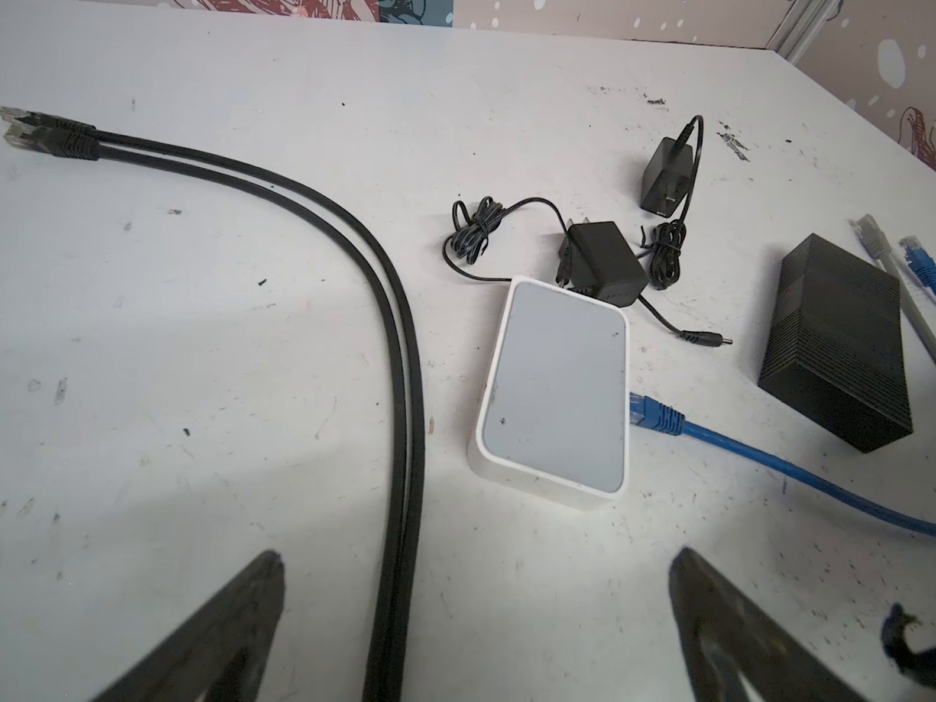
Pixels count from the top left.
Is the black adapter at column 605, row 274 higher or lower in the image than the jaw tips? The black adapter at column 605, row 274 is higher in the image.
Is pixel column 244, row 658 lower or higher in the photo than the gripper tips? In the photo, pixel column 244, row 658 appears lower than the gripper tips.
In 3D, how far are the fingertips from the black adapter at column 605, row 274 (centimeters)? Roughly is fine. Looks like 18 cm.
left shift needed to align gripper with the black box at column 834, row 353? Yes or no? no
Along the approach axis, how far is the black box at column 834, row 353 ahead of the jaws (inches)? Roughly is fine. That'd be 6 in.
